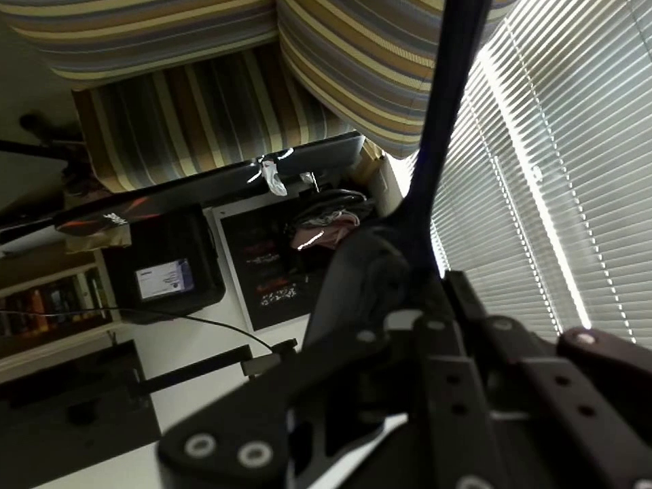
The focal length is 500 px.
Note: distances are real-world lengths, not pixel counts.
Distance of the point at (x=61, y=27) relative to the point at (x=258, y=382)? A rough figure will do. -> 1.0 m
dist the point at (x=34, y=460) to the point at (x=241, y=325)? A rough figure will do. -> 1.2 m
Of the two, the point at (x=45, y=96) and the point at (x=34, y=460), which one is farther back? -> the point at (x=34, y=460)
